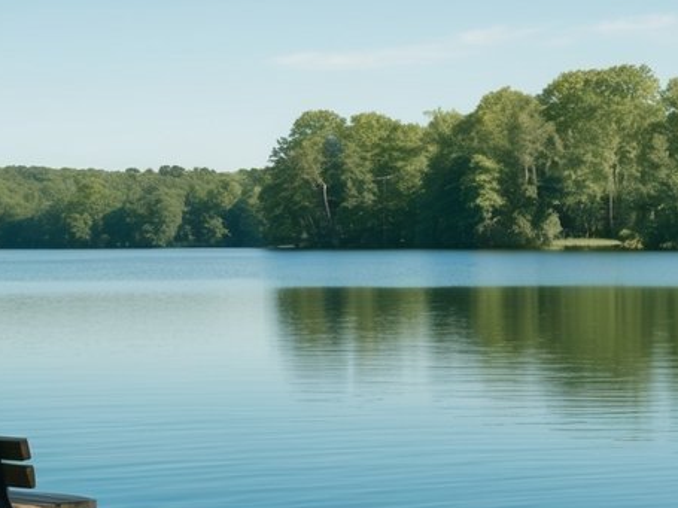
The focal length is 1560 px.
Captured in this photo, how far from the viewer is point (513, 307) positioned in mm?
53066

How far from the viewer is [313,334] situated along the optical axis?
143ft

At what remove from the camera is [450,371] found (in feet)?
107

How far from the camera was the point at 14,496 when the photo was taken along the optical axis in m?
11.6

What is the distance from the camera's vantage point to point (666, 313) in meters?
49.1

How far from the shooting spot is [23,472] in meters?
11.1

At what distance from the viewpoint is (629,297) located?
191 ft

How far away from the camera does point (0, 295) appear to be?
70345 millimetres

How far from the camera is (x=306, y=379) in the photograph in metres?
32.0
